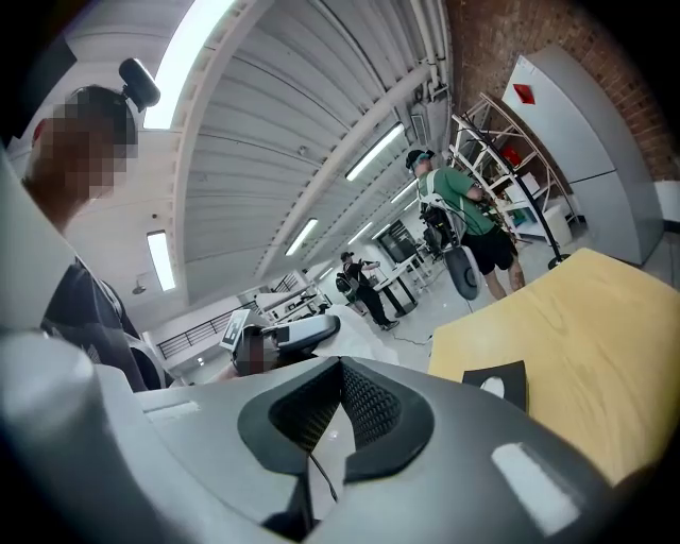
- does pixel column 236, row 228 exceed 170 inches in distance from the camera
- no
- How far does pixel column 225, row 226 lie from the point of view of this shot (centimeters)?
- about 212.7 centimeters
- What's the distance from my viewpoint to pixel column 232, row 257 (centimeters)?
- about 286.6 centimeters
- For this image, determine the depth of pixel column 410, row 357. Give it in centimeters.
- about 171.9 centimeters
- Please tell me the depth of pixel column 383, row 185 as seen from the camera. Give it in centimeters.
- about 411.4 centimeters
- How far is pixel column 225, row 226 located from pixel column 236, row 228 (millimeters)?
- about 210 millimeters
